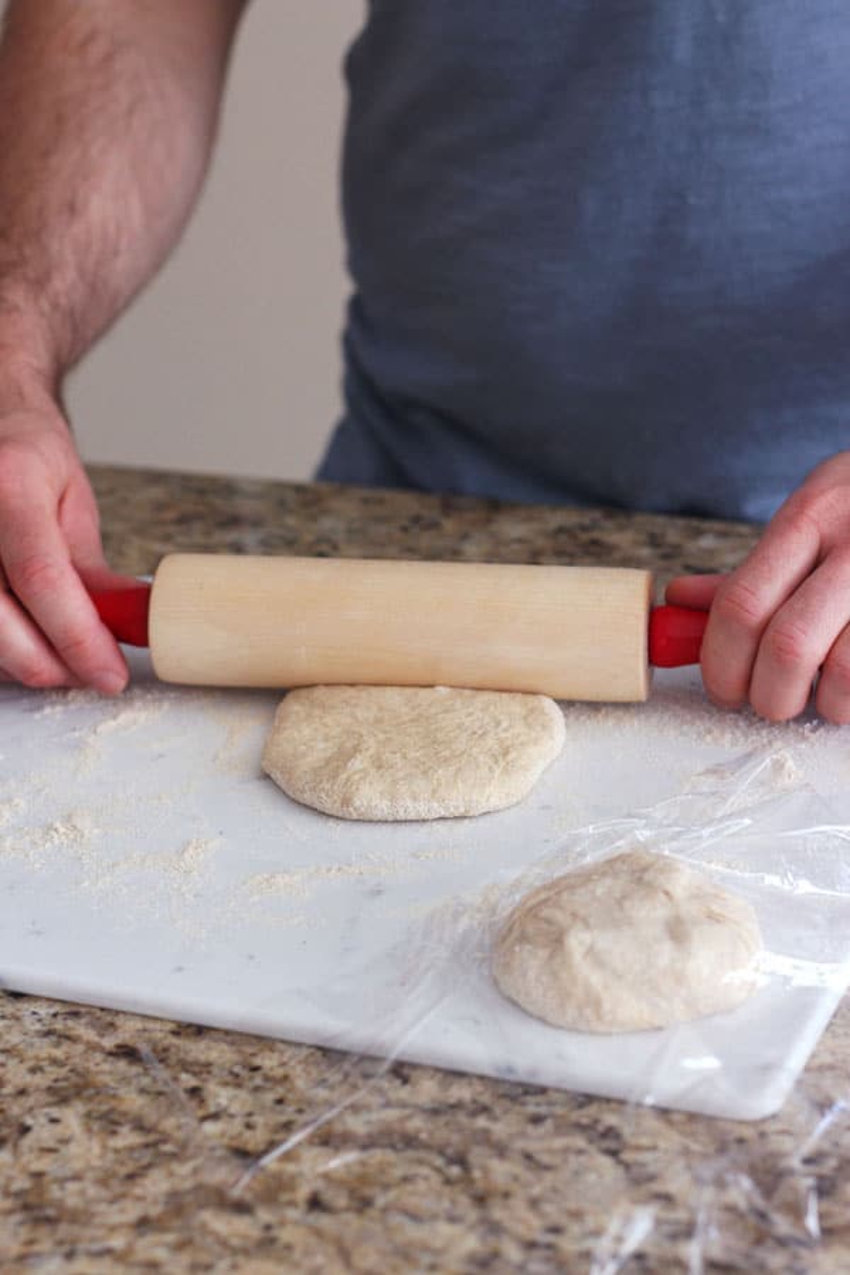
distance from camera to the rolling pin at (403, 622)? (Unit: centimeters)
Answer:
About 120.2 cm from the camera.
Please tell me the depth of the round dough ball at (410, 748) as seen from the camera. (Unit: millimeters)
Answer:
Depth: 1136 mm.
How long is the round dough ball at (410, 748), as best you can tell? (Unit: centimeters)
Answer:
14.3 cm.
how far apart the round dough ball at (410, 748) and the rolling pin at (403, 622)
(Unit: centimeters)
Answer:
Looks like 9.0 cm.
